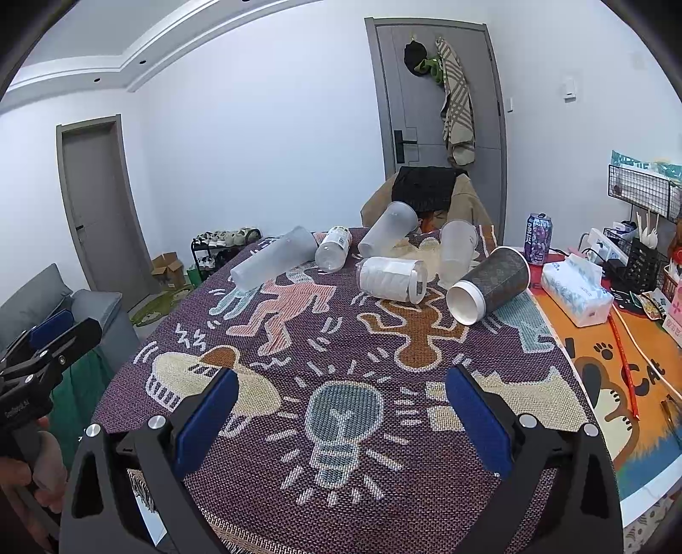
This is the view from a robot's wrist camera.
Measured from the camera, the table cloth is 31.4 cm away.
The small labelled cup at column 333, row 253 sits 52.6 cm from the camera.
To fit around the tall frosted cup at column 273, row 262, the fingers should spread 6.9 cm.
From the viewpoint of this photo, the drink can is 43.9 cm away.
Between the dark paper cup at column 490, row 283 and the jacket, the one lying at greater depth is the jacket.
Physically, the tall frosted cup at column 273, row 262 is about 19.9 cm in length.
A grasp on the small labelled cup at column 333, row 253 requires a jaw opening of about 5.9 cm.
